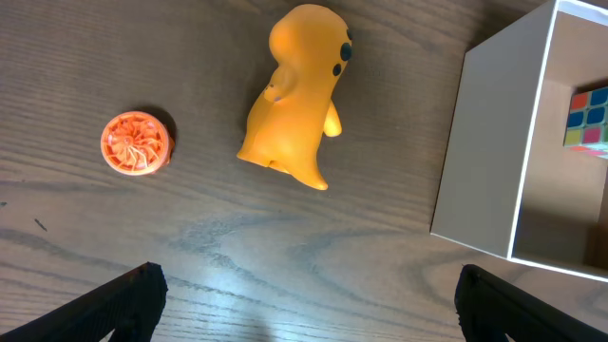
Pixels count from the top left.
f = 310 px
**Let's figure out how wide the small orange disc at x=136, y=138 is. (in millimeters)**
53 millimeters

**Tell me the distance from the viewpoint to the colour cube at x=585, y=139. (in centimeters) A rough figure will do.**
30 centimeters

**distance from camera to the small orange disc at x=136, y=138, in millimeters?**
247 millimeters

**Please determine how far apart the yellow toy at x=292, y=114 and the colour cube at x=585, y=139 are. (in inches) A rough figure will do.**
11 inches

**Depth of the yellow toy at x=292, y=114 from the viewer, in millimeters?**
221 millimeters

